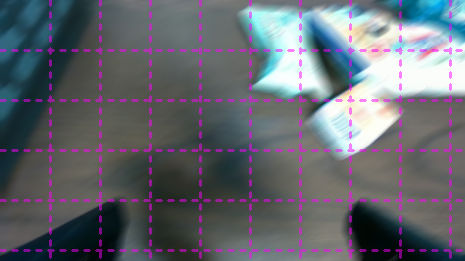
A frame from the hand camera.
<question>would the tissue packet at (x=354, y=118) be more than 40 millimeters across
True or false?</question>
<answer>true</answer>
